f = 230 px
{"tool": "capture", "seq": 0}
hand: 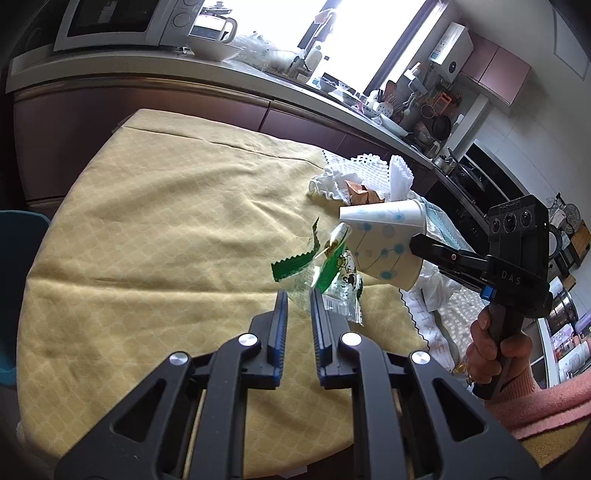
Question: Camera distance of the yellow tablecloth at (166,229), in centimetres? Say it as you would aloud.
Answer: Sixteen centimetres.

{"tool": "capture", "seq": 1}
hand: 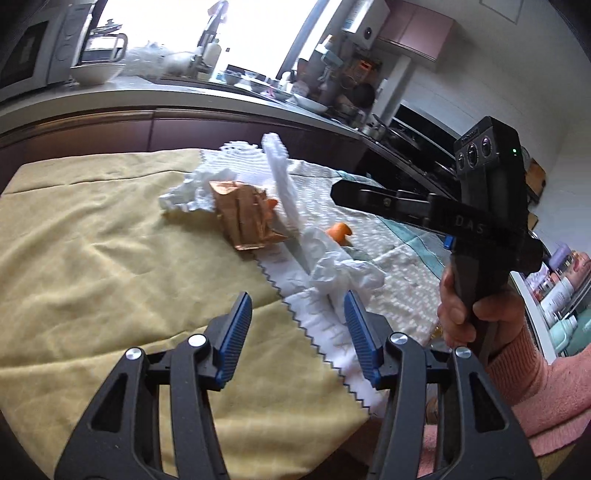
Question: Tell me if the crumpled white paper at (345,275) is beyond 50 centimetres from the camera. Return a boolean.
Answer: False

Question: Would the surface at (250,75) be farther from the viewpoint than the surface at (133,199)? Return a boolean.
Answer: True

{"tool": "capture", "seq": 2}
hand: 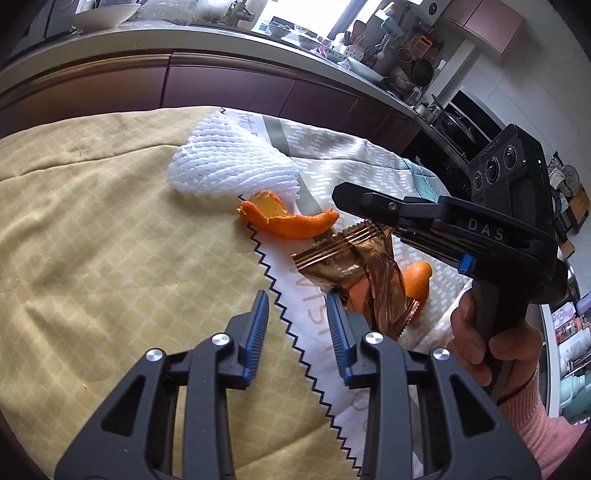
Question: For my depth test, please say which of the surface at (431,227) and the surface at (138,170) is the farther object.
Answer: The surface at (138,170).

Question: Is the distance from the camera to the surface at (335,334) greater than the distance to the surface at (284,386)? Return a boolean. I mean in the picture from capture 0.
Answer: False

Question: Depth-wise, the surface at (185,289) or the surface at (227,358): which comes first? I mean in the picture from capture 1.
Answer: The surface at (227,358).

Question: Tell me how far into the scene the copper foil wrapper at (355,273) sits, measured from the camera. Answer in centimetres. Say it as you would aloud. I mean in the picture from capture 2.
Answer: Twelve centimetres.

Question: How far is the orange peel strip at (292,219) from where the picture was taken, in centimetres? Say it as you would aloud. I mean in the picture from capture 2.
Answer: Sixteen centimetres.

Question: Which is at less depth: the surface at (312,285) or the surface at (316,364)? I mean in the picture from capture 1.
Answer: The surface at (316,364).

